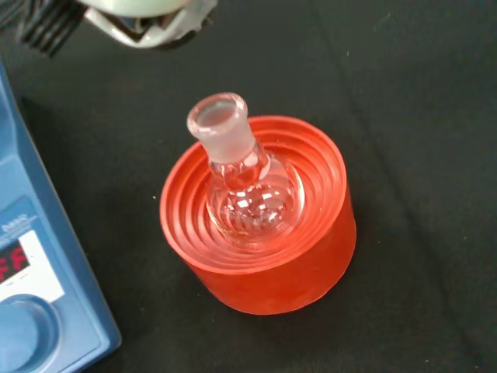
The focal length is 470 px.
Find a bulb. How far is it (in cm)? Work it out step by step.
Pixel: (256, 197)
Edge pixels: (223, 93), (268, 238)
Span in pixels = √((268 - 223)² + (238 - 93)²) = 152 px
Real span ≈ 7.4 cm
Depth = focal length · real span / span in pixels = 470 · 7.4 / 152 = 22.9 cm
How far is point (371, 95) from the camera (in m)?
0.31
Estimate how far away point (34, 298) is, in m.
0.24
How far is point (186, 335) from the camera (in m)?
0.25
